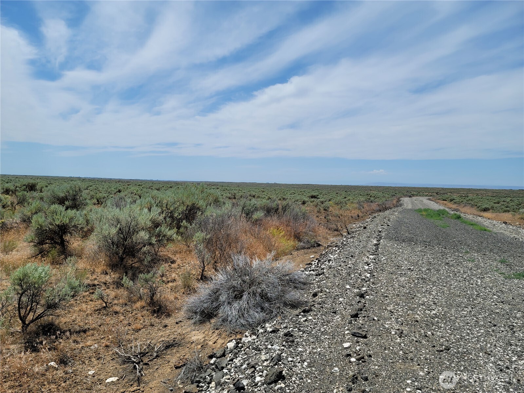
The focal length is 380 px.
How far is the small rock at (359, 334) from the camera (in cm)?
389.3
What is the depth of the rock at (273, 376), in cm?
315.4
